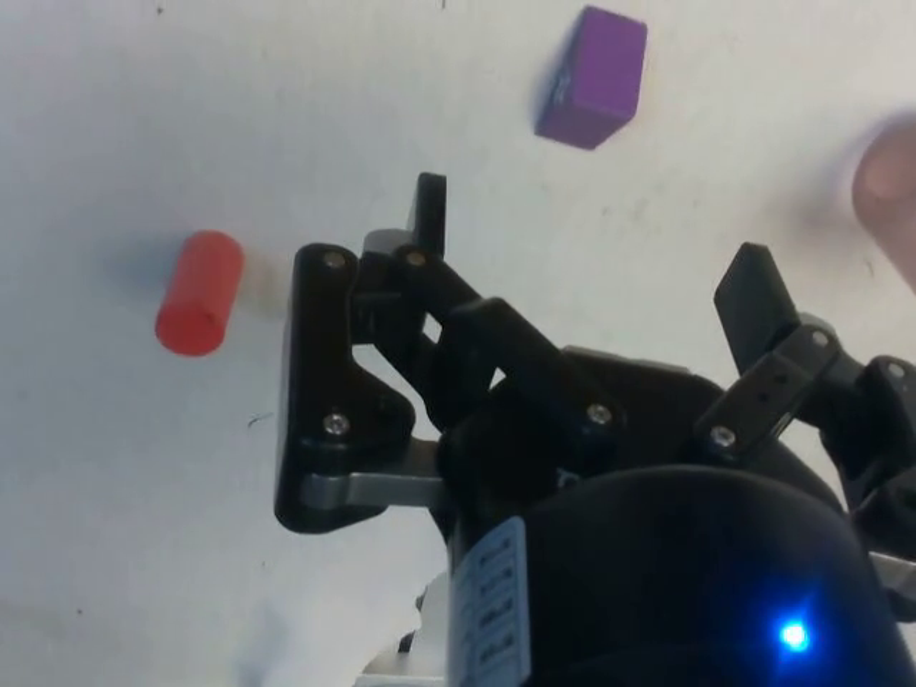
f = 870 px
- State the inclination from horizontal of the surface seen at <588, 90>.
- 44 deg.
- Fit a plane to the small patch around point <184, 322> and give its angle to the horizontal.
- 7 deg.
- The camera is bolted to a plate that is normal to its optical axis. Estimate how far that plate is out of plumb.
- 52 deg.
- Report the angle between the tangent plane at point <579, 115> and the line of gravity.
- 45 deg.
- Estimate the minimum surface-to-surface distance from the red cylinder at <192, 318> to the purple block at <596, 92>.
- 5.7 inches.
